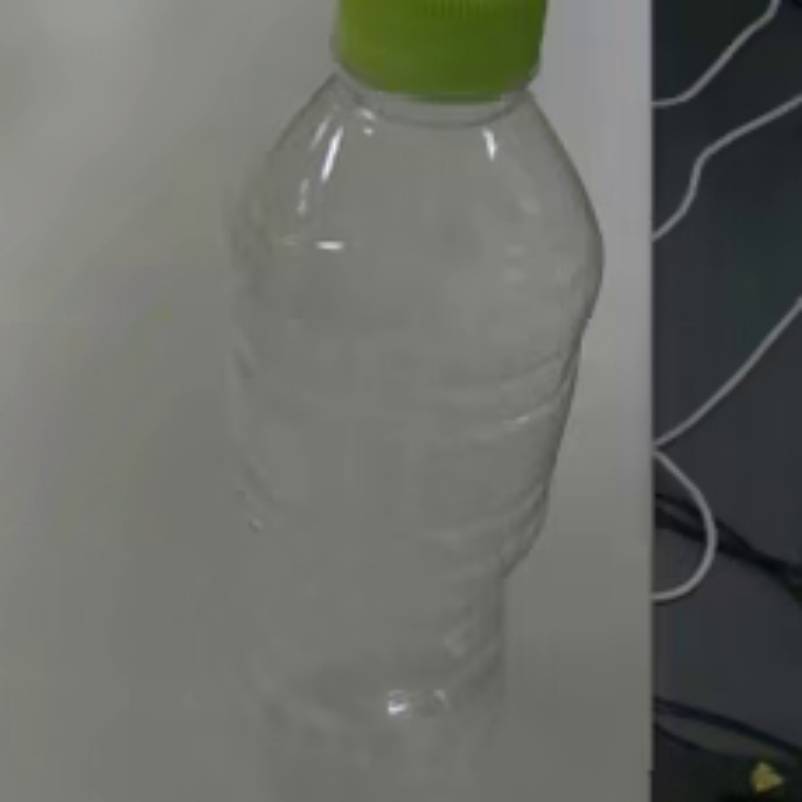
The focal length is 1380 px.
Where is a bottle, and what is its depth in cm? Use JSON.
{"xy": [408, 446], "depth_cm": 23.3}
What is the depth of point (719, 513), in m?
1.46
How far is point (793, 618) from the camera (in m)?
1.35
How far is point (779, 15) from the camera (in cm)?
224.7
